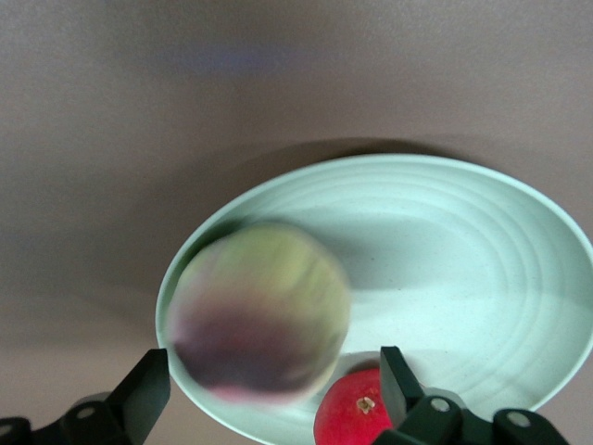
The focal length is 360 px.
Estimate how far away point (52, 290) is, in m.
0.211
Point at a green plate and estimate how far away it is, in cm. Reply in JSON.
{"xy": [462, 279], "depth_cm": 18.6}
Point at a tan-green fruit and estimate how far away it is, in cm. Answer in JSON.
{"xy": [260, 311], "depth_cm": 13.3}
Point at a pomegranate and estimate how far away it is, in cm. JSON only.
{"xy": [357, 417], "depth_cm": 19.1}
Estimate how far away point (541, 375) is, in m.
0.201
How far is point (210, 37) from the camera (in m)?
0.137
